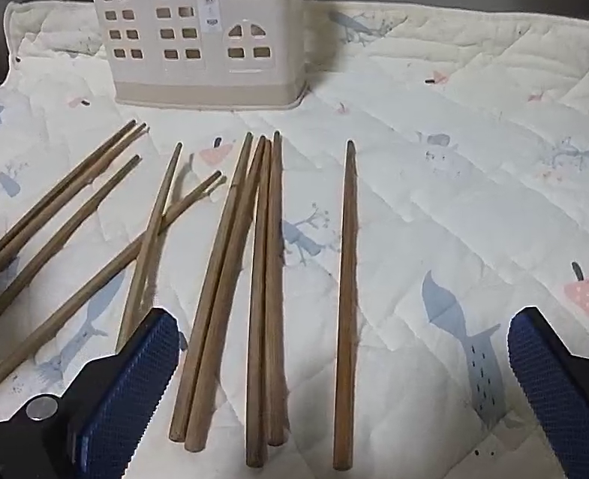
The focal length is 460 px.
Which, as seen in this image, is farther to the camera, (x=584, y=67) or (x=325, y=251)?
(x=584, y=67)

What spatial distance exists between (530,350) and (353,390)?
0.374 feet

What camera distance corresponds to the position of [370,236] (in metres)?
0.269

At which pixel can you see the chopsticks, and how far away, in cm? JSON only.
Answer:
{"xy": [273, 280], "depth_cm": 24.5}

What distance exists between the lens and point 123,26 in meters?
0.362

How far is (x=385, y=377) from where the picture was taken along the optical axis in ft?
0.664

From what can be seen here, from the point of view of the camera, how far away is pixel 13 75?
0.486 meters

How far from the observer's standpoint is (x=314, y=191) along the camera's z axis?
1.000ft

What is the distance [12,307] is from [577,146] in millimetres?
429

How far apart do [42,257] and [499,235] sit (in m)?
0.290

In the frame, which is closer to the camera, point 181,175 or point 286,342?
point 286,342

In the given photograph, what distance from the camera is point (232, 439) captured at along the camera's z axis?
0.186m

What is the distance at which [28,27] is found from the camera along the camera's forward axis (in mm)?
460

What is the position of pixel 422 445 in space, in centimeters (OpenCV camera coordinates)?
(5.1, 8.8, 17.6)

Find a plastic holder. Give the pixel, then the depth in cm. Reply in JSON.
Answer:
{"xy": [199, 32], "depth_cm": 34.9}

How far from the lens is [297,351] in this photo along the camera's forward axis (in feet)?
0.713

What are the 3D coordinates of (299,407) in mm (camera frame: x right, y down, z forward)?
(1, 74, 196)

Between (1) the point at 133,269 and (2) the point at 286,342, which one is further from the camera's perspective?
(1) the point at 133,269

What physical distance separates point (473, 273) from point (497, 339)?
45 millimetres
